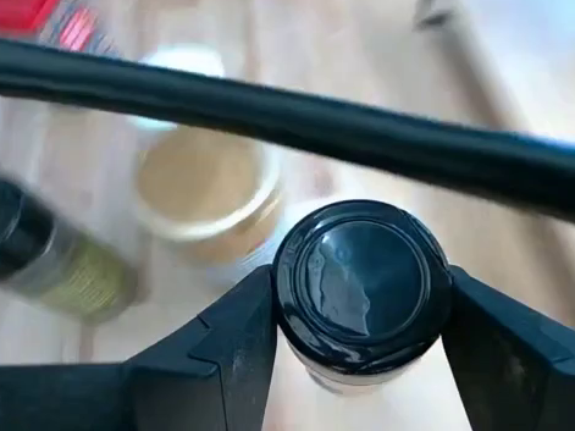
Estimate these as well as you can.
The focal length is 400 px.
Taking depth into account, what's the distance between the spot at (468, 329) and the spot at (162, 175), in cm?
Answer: 13.0 centimeters
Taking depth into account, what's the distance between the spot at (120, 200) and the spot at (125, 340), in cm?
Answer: 9.9 centimeters
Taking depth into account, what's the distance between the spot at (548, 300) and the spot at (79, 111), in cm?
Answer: 37.1 centimeters
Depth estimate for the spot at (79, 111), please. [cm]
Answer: 33.3 centimeters
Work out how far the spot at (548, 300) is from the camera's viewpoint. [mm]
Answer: 230 millimeters
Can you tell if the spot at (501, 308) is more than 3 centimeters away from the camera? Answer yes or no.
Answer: yes
